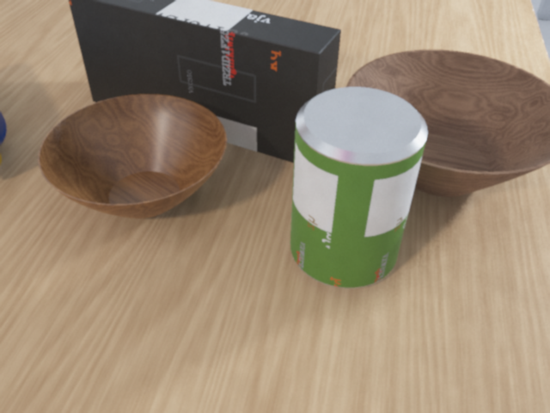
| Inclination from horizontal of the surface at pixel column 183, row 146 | 49° |
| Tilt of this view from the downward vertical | 47° |
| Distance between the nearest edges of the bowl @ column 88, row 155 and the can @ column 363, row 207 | 2.2 in |
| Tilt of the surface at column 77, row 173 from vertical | 40° |
